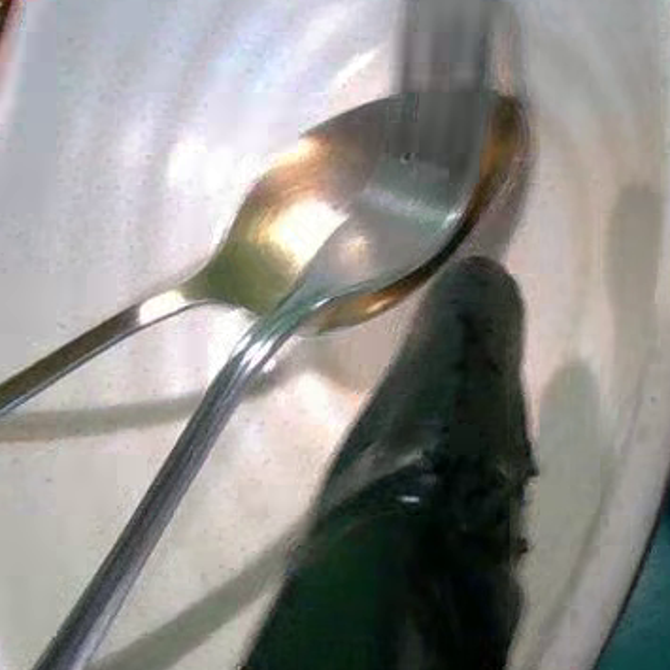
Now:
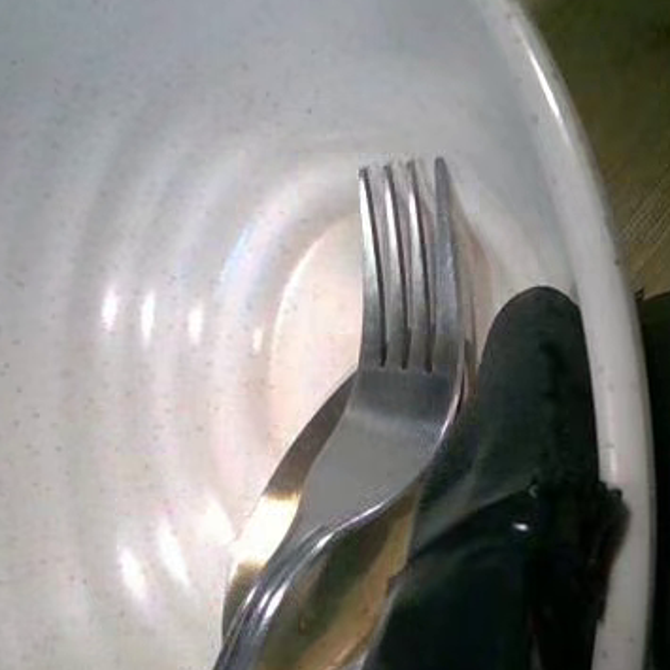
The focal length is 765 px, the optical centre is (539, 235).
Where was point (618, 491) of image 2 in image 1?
moved
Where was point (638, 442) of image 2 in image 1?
moved
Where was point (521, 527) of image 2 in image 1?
on the gripper
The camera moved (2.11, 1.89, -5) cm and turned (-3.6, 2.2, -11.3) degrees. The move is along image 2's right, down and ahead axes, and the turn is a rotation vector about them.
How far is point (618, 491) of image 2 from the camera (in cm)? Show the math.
Match in image 1: it moved, so can't triangulate
Depth ≈ 6.2 cm
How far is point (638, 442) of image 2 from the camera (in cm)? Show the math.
Match in image 1: it moved, so can't triangulate
Depth ≈ 6.3 cm
